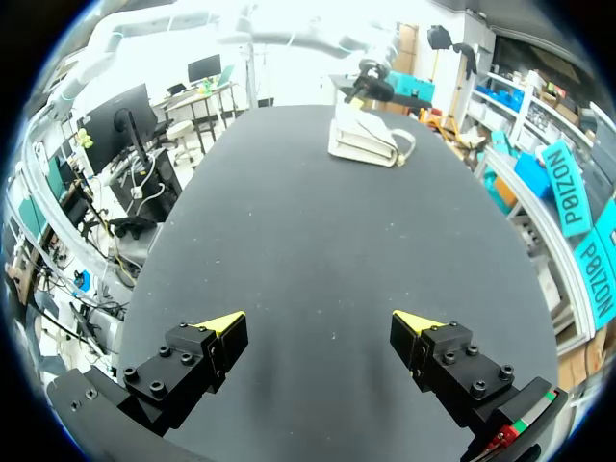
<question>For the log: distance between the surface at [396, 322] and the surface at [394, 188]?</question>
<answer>My estimate is 28.9cm.</answer>
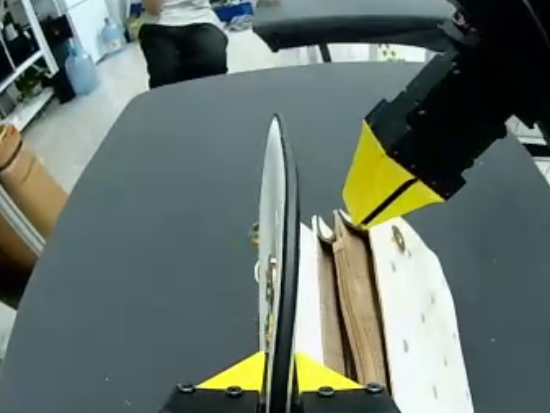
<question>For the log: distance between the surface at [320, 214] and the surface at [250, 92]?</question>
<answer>My estimate is 33.2cm.</answer>
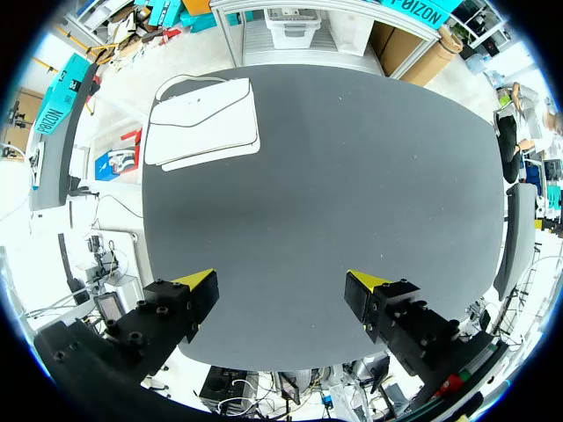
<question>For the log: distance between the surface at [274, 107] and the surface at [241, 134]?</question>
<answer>My estimate is 10.8cm.</answer>
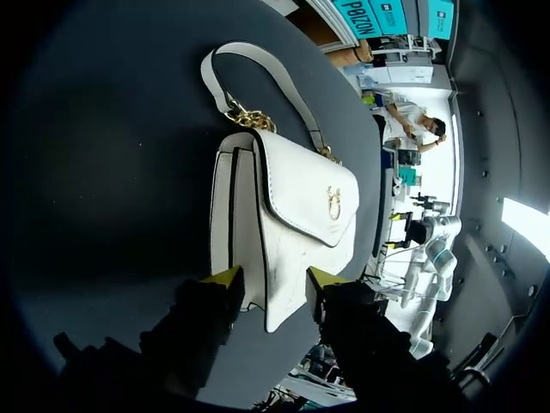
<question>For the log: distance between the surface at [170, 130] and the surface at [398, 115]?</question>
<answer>My estimate is 189.7cm.</answer>
